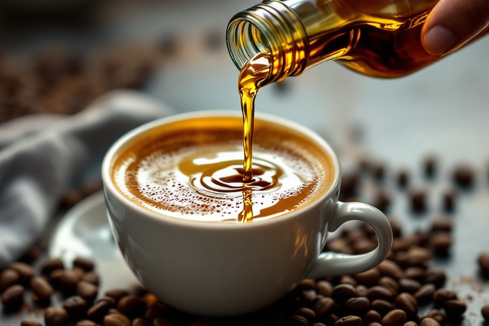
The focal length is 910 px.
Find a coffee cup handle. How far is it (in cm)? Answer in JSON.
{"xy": [354, 260], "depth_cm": 35.8}
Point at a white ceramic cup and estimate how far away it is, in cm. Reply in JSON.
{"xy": [234, 248], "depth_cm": 32.9}
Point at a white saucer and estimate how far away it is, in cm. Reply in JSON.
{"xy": [91, 242], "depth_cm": 41.5}
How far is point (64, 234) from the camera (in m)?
0.421
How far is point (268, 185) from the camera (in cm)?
36.2
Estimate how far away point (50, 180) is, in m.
0.453
